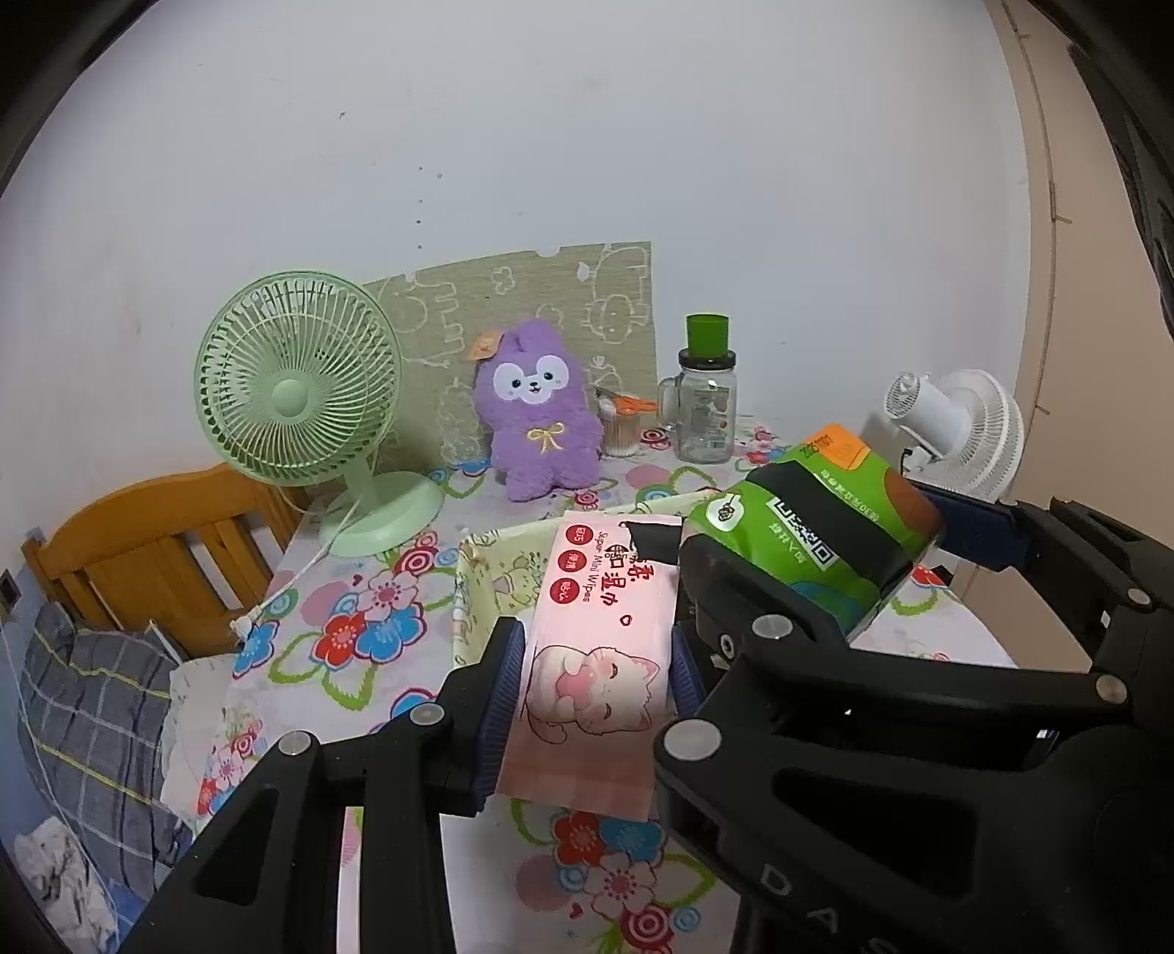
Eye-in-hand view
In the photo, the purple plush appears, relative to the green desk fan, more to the right.
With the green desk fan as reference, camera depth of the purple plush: farther.
